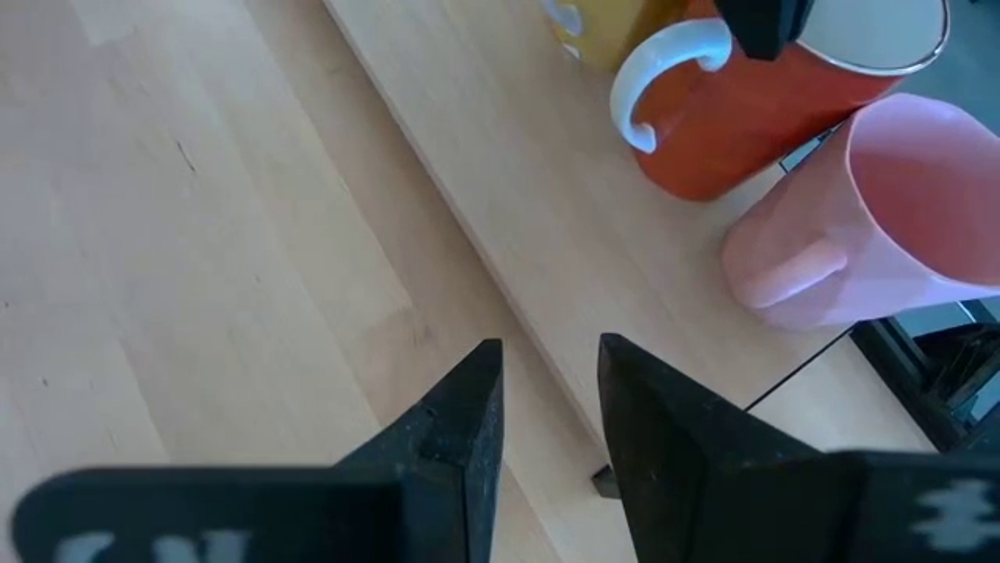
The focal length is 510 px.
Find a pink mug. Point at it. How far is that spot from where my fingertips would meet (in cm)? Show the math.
Where the fingertips would meet: at (548, 369), depth ≈ 10.9 cm
Pink mug: at (866, 241), depth ≈ 19.1 cm
Ahead = object depth - fingertip depth = 19.1 - 10.9 = 8.2 cm
Right of the fingertips ≈ 13.0 cm
Down from the fingertips ≈ -3.5 cm
Total distance = √(ahead² + right² + down²) = √(8.2² + 13.0² + (-3.5)²) = 15.8 cm
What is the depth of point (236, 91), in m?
0.32
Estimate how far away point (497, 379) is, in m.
0.09
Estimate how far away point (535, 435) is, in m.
0.28
